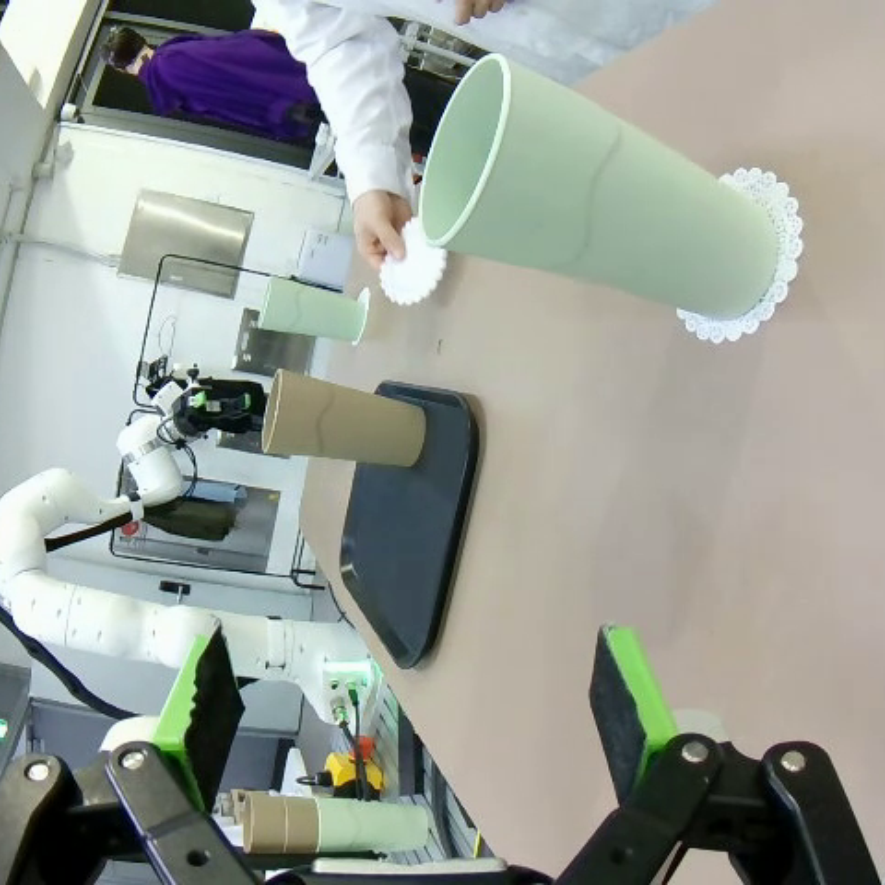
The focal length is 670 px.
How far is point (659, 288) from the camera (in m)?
0.285
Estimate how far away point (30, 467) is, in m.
3.981
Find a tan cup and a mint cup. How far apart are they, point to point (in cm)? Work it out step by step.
Tan cup: pixel (319, 419), depth ≈ 64.1 cm
Mint cup: pixel (541, 183), depth ≈ 22.9 cm
Difference across the image ≈ 14.6 cm
Depth difference = 64.1 − 22.9 = 41.2 cm
Total distance = √(difference across the image² + depth difference²) = √(14.6² + 41.2²) = 43.7 cm
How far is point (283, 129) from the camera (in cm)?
246.9
